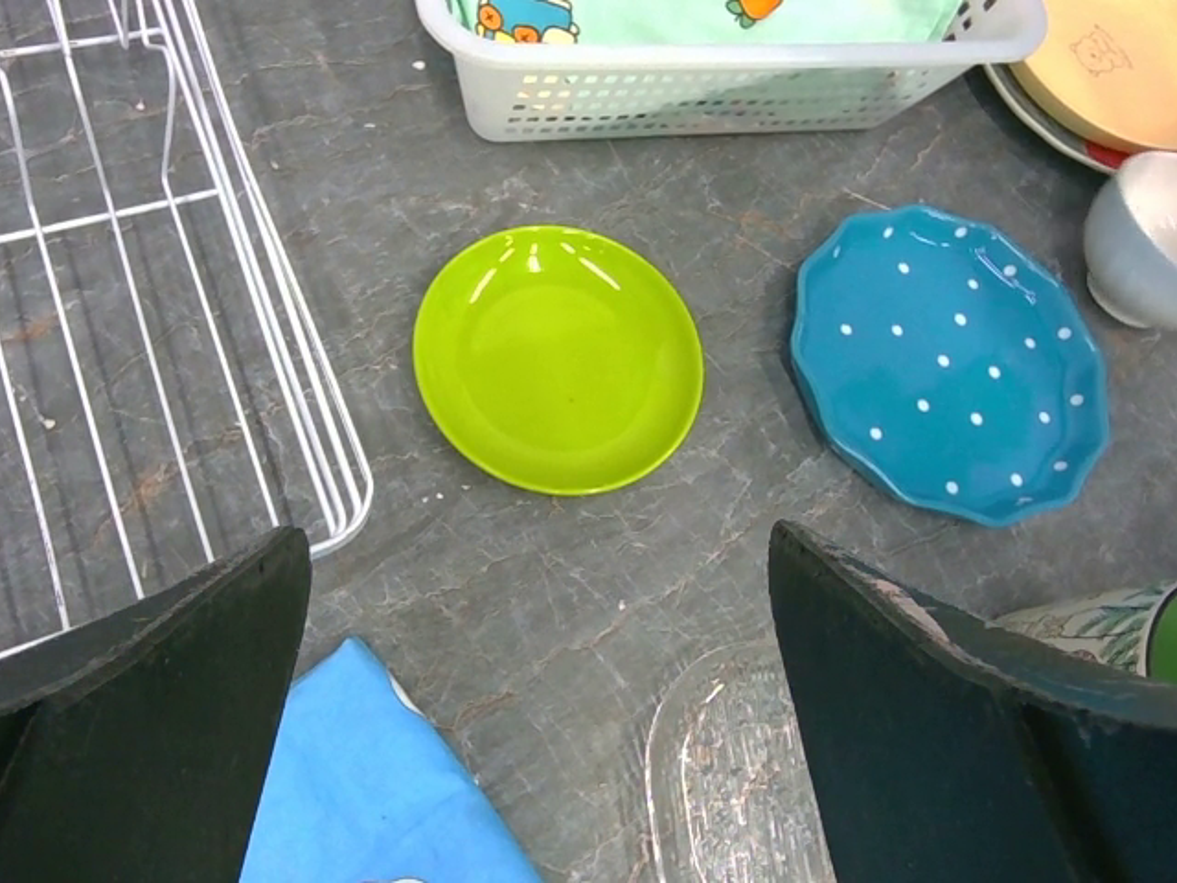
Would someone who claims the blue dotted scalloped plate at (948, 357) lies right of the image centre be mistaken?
no
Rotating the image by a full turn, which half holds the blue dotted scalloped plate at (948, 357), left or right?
right
